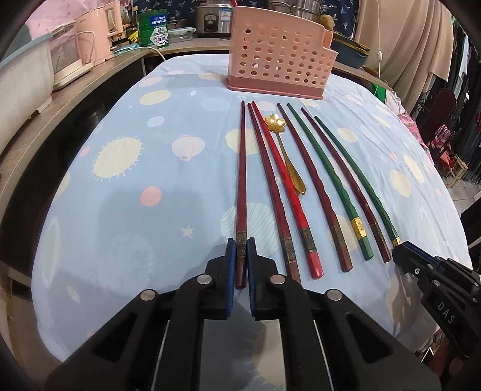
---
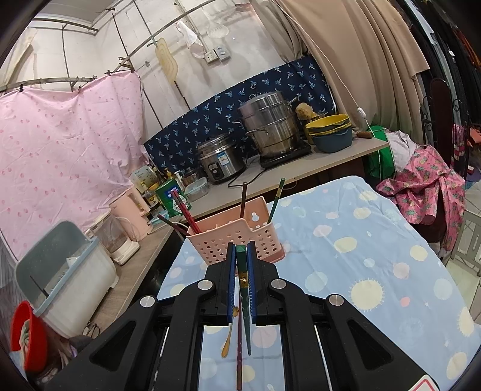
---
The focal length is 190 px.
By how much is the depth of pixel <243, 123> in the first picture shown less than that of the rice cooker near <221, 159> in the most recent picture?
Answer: 32.8 inches
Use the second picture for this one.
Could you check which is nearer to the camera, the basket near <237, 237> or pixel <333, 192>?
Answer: The basket near <237, 237>
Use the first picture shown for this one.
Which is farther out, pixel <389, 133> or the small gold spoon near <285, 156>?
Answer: Pixel <389, 133>
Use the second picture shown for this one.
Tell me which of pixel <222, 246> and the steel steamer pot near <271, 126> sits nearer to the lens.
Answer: Pixel <222, 246>
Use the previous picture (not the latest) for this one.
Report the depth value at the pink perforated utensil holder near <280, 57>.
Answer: Approximately 8.8 inches
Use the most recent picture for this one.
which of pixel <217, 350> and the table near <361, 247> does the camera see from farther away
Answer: The table near <361, 247>
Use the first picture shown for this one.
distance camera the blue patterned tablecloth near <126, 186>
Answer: Approximately 5.7 inches
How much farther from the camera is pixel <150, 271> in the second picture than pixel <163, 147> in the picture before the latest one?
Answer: 21.5 inches
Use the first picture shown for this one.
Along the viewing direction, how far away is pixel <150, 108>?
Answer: Approximately 8.8 inches
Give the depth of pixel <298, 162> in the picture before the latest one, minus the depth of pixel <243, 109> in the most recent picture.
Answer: -27.3 inches
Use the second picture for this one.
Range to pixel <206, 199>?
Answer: Approximately 38.9 inches
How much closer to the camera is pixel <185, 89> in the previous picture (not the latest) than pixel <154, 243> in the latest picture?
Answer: 18.0 inches
